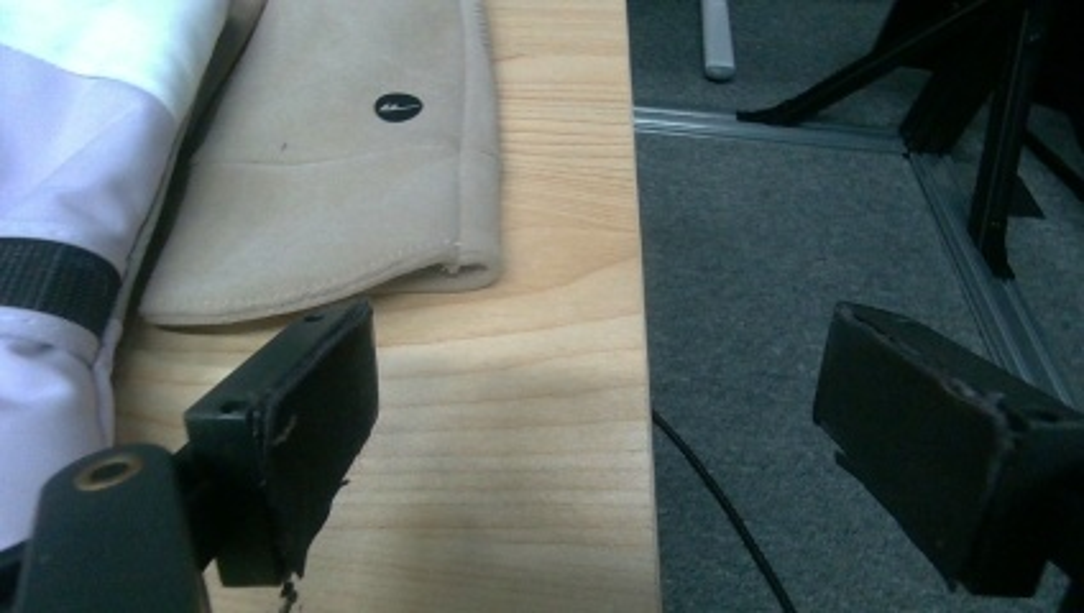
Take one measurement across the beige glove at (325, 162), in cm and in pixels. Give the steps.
Real span ≈ 9.0 cm
Edge pixels: (190, 162), (497, 162)
Span in the image = 497 - 190 = 307 px
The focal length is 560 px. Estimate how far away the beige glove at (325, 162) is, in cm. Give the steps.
Distance = focal length × real span / span in the image = 560 × 9.0 / 307 = 16.4 cm
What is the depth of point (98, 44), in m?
0.145
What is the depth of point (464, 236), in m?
0.143
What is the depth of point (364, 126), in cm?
16.8
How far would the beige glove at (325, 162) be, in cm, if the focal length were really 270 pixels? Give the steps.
Distance = focal length × real span / span in the image = 270 × 9.0 / 307 = 7.9 cm
